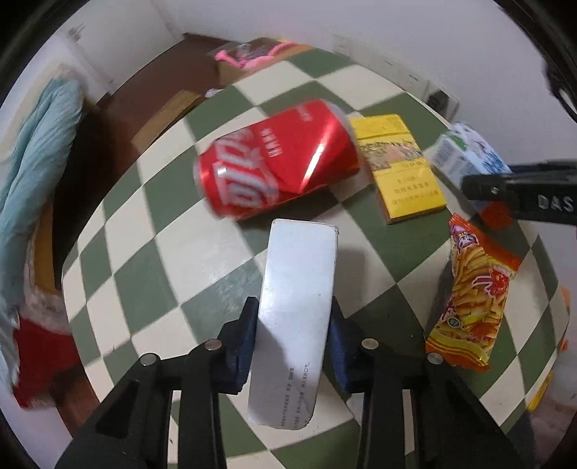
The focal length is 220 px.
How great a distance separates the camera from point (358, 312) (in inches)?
5.62

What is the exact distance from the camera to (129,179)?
22.4 centimetres

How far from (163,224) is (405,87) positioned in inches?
25.06

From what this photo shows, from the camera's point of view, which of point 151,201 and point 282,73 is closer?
point 151,201

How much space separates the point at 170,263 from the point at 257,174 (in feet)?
0.37

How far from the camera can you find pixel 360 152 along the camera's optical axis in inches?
6.60

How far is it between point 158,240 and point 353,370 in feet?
0.65

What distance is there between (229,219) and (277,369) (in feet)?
0.41

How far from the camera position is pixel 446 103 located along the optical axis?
1.206 ft

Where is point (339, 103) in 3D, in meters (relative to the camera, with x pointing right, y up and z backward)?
(0.053, 0.137, -0.198)

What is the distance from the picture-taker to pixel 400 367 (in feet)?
0.20

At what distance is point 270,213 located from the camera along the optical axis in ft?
0.58

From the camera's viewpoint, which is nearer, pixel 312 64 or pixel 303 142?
pixel 303 142

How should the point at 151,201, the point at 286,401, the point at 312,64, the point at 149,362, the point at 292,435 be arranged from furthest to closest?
1. the point at 312,64
2. the point at 151,201
3. the point at 292,435
4. the point at 286,401
5. the point at 149,362

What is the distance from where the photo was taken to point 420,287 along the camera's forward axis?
0.456 feet

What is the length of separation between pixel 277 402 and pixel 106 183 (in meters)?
1.34

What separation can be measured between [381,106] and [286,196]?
0.502 ft

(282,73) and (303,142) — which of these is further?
(282,73)

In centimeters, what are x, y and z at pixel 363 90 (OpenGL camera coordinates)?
(8.3, 16.2, -20.0)

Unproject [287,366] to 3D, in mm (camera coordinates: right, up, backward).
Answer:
(-1, -62, -91)

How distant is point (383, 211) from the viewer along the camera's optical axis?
15.8 centimetres

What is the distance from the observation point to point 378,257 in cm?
15.1

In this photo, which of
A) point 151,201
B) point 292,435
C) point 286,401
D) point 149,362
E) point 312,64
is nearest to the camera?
point 149,362
